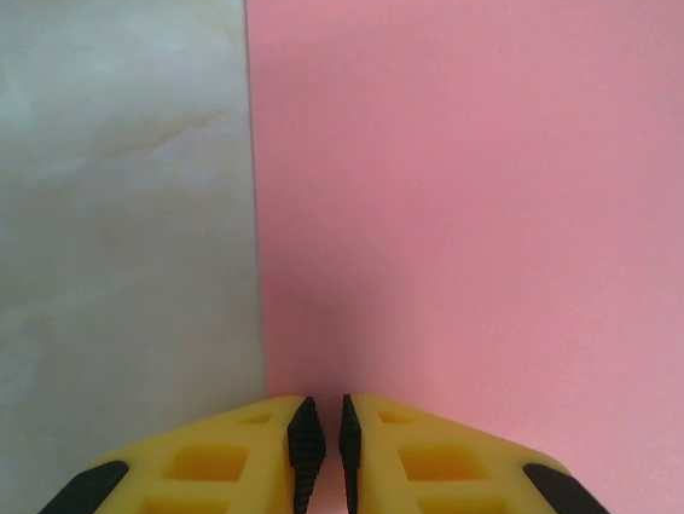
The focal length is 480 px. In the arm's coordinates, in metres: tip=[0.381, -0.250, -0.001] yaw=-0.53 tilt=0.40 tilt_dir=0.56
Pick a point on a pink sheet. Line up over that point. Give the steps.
Pink sheet: pixel (485, 121)
Going straight down, the gripper lands at: (323, 414)
Error right in the picture ≈ 0.025 m
Error up in the picture ≈ 0.056 m
Picture right, in the arm's axes = (cos(yaw), sin(yaw)) = (cos(-0.53), sin(-0.53)) = (0.863, -0.506)
Picture up, in the arm's axes = (-sin(yaw), cos(yaw)) = (0.506, 0.863)
Move = error right × picture right + error up × picture up = 0.025 × (0.863, -0.506) + 0.056 × (0.506, 0.863) = (0.050, 0.036) m
Target = tip + move = (0.381, -0.250) + (0.050, 0.036) = (0.431, -0.214) m
Length of the move = √(0.050² + 0.036²) = 0.062 m
Lined up to begin with (within 0.02 m)? 0.062 ≥ 0.02, so no
